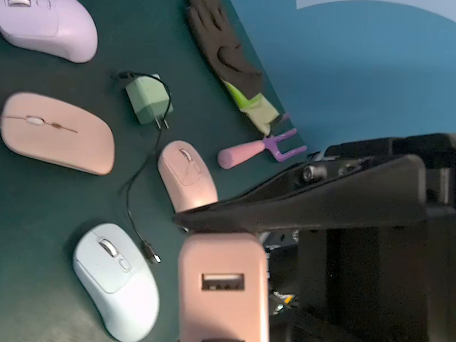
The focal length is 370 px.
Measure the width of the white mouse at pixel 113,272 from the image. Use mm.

About 55 mm.

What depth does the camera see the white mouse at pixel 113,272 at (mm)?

It's roughly 330 mm from the lens.

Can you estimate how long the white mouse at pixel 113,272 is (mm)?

Roughly 103 mm.

